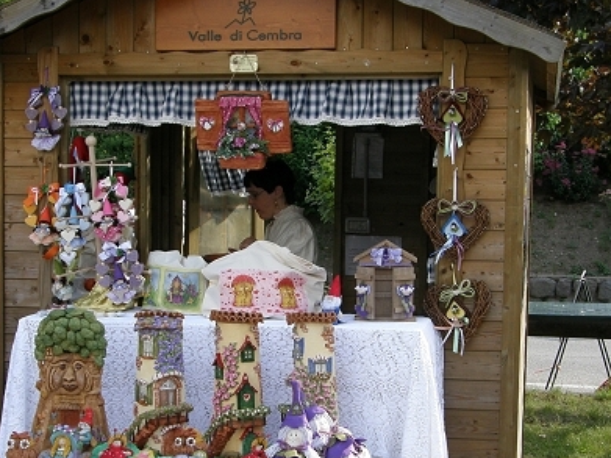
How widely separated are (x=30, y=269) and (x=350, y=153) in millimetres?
3763

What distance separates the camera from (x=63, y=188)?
603cm

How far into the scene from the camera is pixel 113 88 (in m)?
6.38

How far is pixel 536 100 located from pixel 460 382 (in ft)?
9.01

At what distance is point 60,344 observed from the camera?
5.13 meters

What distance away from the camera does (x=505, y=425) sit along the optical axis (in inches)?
231

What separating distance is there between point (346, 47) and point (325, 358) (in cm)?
177

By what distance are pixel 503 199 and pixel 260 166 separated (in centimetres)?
134

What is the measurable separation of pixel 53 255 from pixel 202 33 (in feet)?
4.85

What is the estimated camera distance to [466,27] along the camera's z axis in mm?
5701

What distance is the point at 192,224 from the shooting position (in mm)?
9274

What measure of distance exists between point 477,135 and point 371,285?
3.21ft

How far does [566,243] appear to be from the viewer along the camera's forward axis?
56.5ft

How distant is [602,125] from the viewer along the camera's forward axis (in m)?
8.48

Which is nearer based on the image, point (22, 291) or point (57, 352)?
point (57, 352)

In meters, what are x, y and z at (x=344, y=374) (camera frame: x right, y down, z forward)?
(0.20, 0.73, 5.56)

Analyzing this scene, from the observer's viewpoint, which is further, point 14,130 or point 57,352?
point 14,130

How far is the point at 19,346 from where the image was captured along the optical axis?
224 inches

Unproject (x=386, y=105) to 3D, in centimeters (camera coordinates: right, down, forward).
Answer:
(45, -68, 610)

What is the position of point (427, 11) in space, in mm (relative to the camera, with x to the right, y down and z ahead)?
(646, -1151, 5892)
